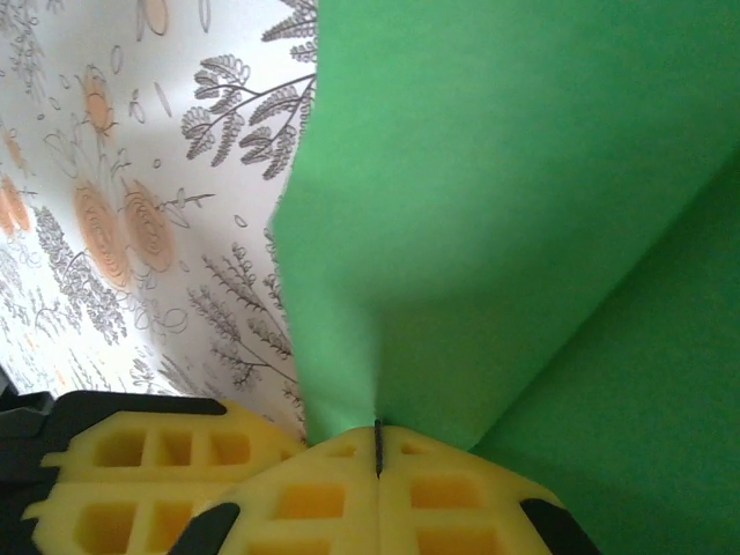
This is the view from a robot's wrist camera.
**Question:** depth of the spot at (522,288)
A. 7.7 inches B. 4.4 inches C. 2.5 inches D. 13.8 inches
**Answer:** C. 2.5 inches

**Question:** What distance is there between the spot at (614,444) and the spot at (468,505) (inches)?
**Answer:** 0.9 inches.

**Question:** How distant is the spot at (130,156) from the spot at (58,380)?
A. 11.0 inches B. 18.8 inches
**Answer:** A. 11.0 inches

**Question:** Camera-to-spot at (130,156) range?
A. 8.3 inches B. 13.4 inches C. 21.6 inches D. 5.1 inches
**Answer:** D. 5.1 inches

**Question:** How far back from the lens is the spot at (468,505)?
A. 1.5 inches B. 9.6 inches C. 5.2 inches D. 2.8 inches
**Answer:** D. 2.8 inches

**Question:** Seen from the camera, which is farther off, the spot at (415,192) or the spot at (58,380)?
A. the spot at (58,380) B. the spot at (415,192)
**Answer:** A. the spot at (58,380)

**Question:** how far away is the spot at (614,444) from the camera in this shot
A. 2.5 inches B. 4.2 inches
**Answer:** A. 2.5 inches

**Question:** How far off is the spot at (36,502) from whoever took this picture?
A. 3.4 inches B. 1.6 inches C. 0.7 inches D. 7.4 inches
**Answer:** A. 3.4 inches

